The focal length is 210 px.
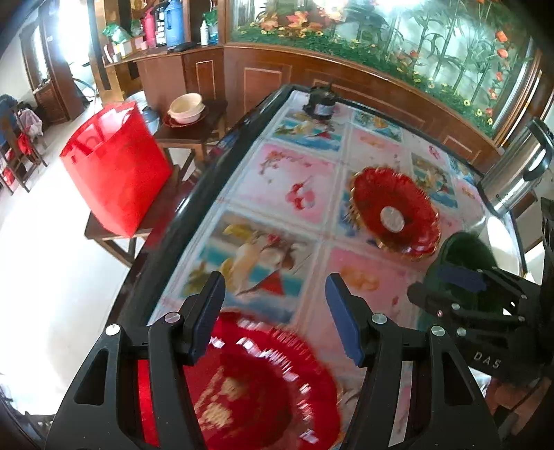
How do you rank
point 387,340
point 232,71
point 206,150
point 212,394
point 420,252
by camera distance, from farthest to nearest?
point 232,71, point 206,150, point 420,252, point 212,394, point 387,340

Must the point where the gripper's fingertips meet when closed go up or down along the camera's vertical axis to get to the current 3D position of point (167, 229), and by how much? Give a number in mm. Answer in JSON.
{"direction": "up", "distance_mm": 31}

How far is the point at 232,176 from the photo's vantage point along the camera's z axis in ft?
0.989

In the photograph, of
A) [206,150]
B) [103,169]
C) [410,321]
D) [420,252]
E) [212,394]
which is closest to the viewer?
[212,394]

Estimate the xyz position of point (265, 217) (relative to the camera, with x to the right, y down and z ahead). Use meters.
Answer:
(-0.011, -0.012, 0.270)

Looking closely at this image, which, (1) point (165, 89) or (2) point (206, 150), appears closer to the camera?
(2) point (206, 150)

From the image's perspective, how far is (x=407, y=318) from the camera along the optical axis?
0.698 ft

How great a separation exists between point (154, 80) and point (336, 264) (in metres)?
1.484

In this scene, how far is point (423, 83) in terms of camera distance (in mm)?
733

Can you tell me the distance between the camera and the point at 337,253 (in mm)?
252

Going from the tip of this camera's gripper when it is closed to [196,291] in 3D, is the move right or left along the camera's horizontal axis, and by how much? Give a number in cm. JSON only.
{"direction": "left", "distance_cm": 8.5}

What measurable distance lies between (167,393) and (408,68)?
1315mm

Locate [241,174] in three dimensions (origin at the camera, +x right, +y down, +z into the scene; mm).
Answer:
(-48, -76, 304)

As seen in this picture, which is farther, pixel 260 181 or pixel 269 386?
pixel 260 181

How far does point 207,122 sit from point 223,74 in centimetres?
52.3

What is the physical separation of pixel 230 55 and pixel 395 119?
1.015 meters

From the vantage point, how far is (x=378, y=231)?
0.272 meters

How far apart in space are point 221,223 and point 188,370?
0.581ft

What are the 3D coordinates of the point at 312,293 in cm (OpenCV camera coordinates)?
(4.1, 7.3, 22.6)

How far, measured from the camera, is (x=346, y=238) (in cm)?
26.4

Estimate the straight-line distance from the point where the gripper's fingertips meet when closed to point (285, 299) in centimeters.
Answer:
10.0

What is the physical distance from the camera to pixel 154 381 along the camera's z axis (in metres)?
0.043

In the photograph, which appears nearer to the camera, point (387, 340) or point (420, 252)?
point (387, 340)

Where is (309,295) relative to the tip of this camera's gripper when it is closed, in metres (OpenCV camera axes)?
(0.038, 0.041, 0.093)

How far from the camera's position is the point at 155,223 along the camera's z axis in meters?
0.537

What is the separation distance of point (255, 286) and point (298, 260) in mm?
58

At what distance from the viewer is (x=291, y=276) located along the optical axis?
0.233 metres
